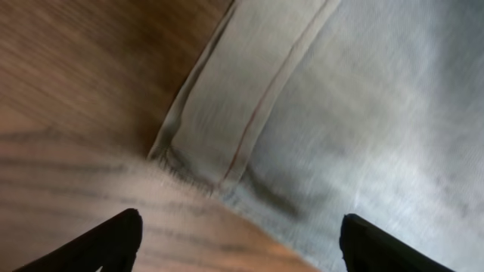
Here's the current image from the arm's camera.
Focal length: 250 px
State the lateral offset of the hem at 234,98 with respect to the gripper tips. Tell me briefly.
0.3 centimetres left to line up with the hem at 234,98.
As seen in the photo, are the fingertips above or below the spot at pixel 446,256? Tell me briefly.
In the photo, the fingertips are above the spot at pixel 446,256.
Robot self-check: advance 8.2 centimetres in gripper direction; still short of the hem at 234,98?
No.
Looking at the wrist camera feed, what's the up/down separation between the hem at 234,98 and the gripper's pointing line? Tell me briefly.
About 3.8 centimetres up.
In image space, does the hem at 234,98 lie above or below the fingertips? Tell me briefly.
In the photo, the hem at 234,98 is above the fingertips.
